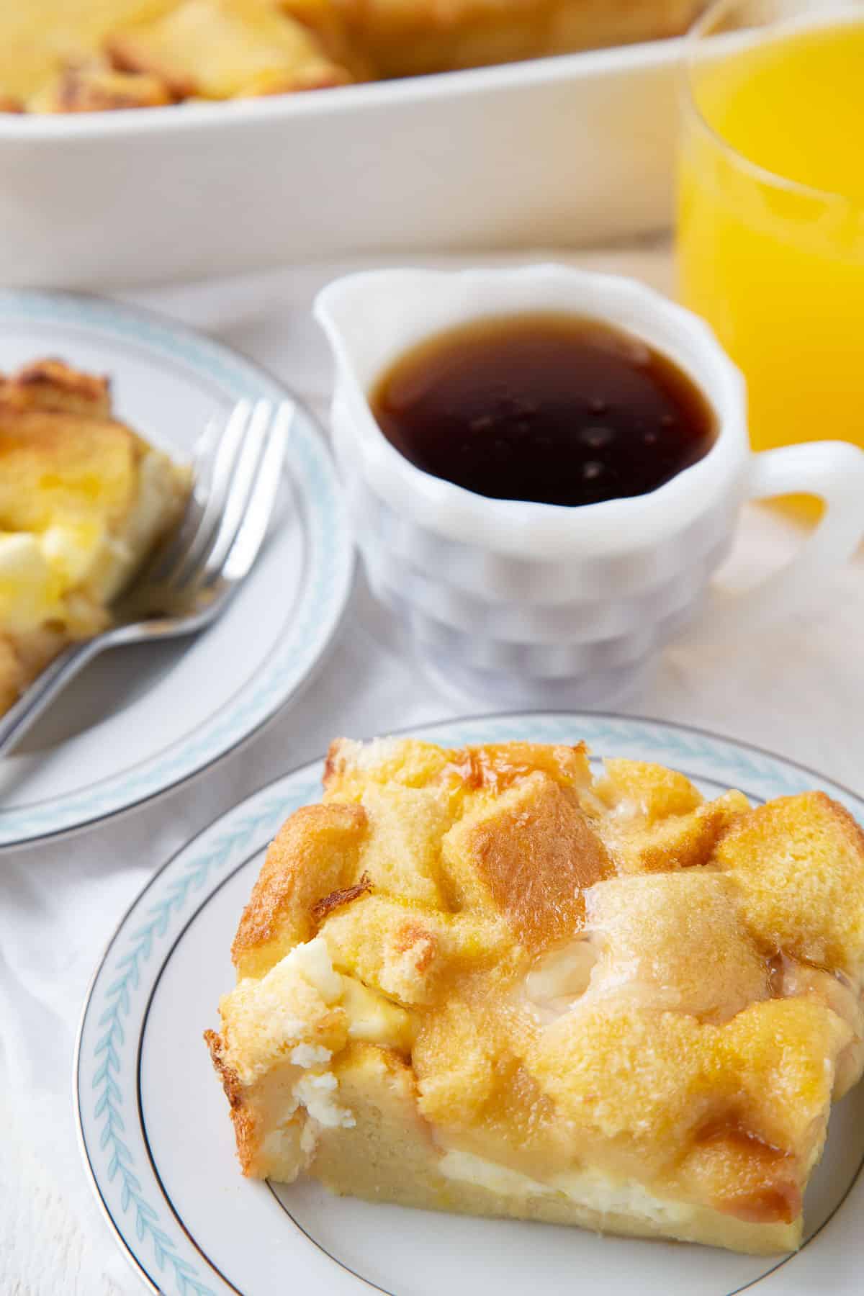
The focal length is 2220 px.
A ruler laid along the cream cheese filling @ column 567, row 1187 would read about 37 mm.
The estimated length of the maple syrup in pitcher is 60 mm.
Comparing how far the maple syrup in pitcher and the cream cheese filling @ column 567, row 1187 are from the camera, the nearer is the cream cheese filling.
The real-world distance between the cream cheese filling @ column 567, row 1187 and the maple syrup in pitcher @ column 544, row 410 is approximately 141 mm.
